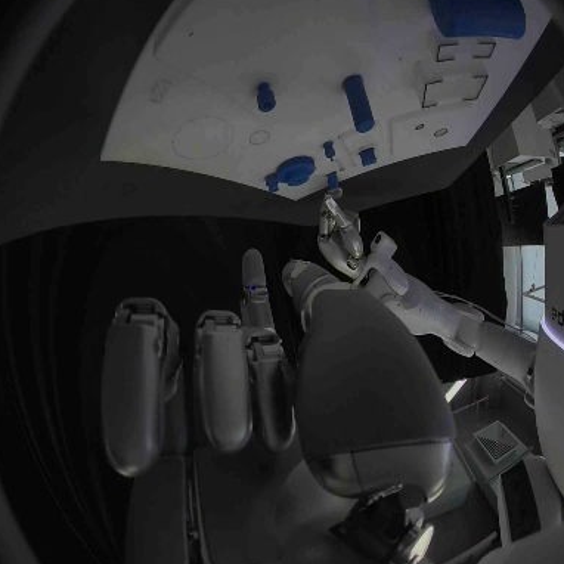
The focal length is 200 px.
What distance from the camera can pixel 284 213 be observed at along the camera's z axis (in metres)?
0.560

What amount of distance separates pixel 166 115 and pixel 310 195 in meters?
0.379

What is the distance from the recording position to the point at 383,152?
0.929ft

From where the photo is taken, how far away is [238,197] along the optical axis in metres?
0.359

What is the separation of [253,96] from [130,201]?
21.4 cm

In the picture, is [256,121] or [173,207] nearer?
[256,121]

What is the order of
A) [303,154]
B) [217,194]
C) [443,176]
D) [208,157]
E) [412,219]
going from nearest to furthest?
[208,157] < [303,154] < [217,194] < [443,176] < [412,219]

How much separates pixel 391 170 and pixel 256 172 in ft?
1.015

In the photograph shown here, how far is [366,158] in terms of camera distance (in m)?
0.271

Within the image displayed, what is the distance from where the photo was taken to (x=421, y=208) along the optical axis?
48.70 inches

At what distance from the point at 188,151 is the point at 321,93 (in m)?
0.141

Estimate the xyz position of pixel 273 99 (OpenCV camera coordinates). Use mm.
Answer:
(-7, -107, 124)

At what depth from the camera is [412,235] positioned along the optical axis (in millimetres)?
1231

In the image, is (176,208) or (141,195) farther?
(176,208)

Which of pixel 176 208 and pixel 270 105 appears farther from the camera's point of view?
pixel 176 208

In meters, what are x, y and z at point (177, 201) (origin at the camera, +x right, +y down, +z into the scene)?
(-0.169, -0.107, 0.290)

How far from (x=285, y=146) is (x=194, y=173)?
0.121 m

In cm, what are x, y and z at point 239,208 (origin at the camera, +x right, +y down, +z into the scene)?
(-9.3, -13.0, 42.6)

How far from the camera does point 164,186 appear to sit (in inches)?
9.25

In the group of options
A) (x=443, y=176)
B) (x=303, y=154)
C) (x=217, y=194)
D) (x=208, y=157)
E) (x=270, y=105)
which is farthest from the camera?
(x=443, y=176)

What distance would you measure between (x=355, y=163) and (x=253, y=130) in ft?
0.638

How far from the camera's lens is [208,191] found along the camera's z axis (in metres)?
0.298

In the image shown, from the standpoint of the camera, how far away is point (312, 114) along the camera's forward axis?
6.53 inches
